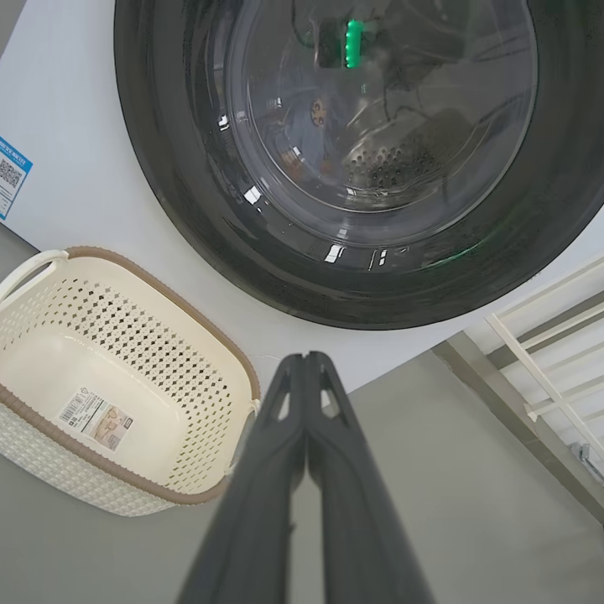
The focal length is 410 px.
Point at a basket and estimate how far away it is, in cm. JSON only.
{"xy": [111, 387], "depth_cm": 51.0}
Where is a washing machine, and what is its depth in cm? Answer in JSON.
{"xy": [439, 198], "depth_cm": 42.8}
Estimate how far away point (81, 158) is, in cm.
43.6
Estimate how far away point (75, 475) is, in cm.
36.1
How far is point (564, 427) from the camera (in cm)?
181.6
